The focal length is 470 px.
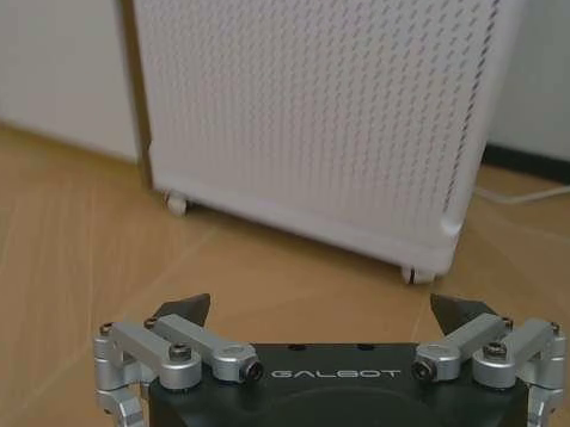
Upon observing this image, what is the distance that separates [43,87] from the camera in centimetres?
94.4

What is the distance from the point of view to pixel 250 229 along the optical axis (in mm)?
890

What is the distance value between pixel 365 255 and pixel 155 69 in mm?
472

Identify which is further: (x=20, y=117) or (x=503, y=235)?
(x=20, y=117)

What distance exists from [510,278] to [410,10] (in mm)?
495

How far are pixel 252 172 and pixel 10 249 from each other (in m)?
0.446

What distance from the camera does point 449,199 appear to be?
25.51 inches

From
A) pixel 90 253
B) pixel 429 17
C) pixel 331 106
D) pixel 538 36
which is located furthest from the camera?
pixel 538 36

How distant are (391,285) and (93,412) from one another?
465 mm

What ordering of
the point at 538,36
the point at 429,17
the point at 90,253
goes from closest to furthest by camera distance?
the point at 429,17, the point at 90,253, the point at 538,36

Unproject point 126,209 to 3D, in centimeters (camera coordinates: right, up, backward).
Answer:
(-31.0, 0.9, -93.1)

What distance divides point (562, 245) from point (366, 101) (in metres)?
0.524

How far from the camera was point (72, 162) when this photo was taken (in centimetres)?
107.0

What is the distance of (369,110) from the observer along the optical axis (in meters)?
0.622

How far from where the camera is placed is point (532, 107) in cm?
100.8

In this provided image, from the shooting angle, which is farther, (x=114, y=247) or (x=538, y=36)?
(x=538, y=36)

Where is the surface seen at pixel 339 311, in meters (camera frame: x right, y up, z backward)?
(0.085, -0.151, -0.726)

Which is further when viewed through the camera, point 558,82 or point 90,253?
point 558,82

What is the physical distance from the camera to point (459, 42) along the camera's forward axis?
0.528 meters

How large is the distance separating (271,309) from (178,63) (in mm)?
407

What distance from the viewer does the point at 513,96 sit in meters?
1.013

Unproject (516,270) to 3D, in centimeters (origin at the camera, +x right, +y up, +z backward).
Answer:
(40.4, -9.9, -81.0)

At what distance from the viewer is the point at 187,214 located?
92.6cm
